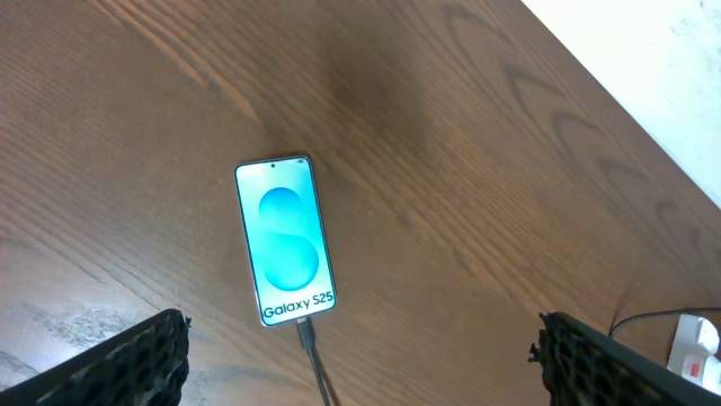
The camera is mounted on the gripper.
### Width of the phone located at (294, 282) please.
68 mm.

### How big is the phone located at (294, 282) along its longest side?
145 mm.

